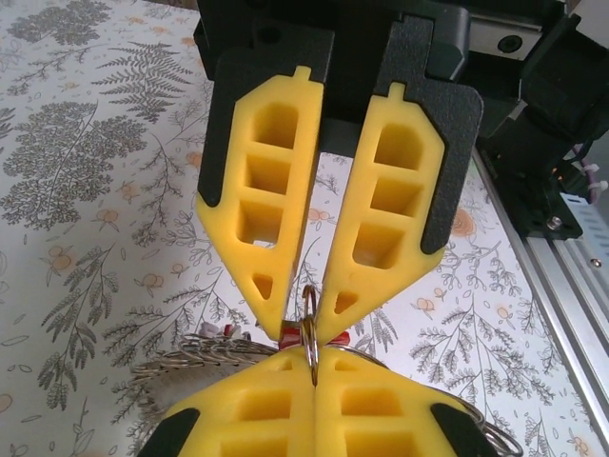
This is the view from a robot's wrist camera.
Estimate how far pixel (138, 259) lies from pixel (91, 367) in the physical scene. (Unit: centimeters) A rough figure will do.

8 cm.

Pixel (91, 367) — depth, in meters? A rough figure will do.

0.22 m.

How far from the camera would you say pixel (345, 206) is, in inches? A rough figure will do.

3 in.

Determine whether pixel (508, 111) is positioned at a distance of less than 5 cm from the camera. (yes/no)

No.

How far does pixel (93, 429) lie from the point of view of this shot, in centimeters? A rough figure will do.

20 cm.

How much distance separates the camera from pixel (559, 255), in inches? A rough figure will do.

14 in.

